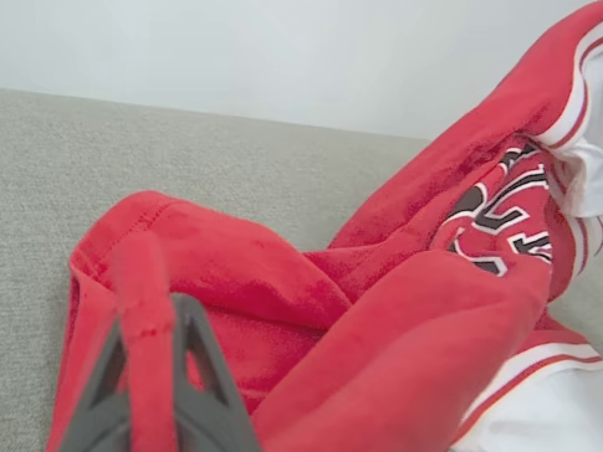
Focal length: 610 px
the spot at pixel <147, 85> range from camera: 59.0 cm
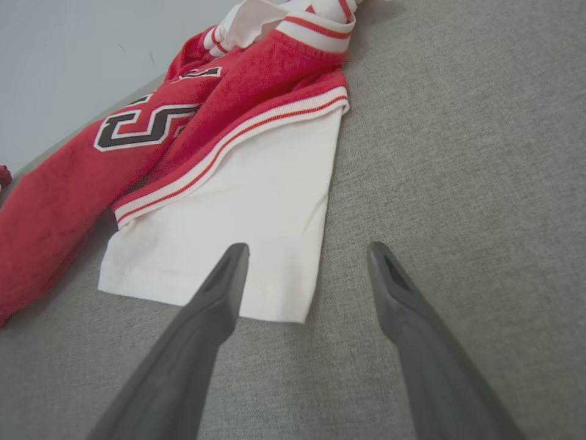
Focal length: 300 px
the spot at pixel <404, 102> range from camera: 15.6 cm
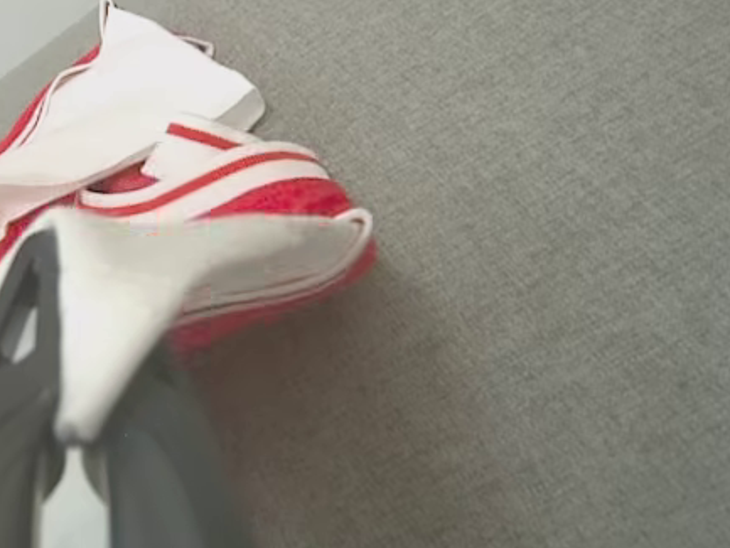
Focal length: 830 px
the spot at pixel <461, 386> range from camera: 19.8 cm
